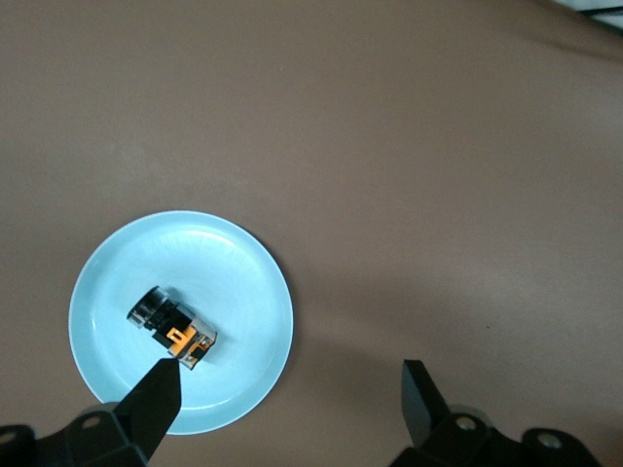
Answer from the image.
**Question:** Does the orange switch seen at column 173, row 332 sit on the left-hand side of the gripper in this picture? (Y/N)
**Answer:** Y.

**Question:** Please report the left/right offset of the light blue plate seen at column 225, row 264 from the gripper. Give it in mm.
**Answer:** left: 67

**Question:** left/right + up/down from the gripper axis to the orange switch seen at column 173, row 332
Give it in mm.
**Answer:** left: 100; down: 23

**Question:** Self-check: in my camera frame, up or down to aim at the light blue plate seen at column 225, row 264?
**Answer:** up

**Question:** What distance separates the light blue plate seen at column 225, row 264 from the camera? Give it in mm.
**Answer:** 326

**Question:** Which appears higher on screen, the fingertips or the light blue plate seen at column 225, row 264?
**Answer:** The light blue plate seen at column 225, row 264.

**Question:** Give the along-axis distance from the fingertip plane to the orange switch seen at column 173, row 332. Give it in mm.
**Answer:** 127

